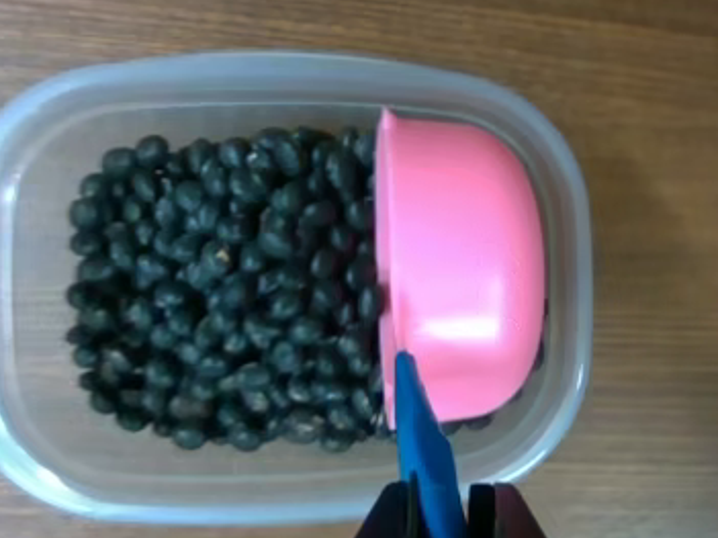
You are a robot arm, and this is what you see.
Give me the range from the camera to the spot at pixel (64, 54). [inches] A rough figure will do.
Depth: 10 in.

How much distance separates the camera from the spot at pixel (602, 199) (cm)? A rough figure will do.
Estimated at 25 cm.

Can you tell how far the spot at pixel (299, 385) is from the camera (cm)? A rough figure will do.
19 cm from the camera.

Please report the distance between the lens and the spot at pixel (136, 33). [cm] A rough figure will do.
Approximately 25 cm.

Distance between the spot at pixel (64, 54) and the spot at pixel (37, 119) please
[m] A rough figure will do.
Roughly 0.08 m in a straight line.

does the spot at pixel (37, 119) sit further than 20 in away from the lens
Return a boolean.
False

